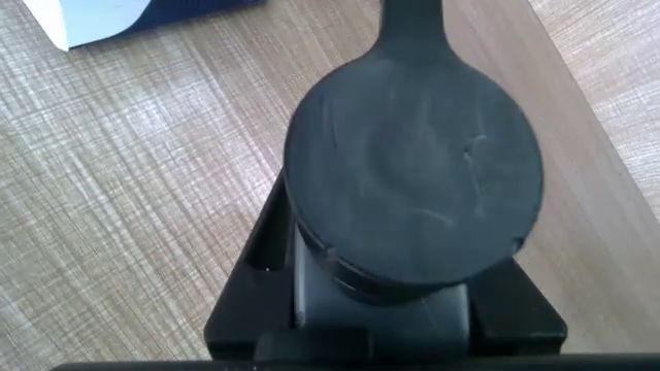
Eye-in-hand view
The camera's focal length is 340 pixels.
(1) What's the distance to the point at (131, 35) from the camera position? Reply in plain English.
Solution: The camera is 0.155 metres from the point at (131, 35).
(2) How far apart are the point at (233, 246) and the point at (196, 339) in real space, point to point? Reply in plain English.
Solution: Approximately 0.042 metres.
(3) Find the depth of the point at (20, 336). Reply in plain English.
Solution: 0.116 metres, roughly.
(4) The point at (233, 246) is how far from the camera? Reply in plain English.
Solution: It's 0.156 metres away.
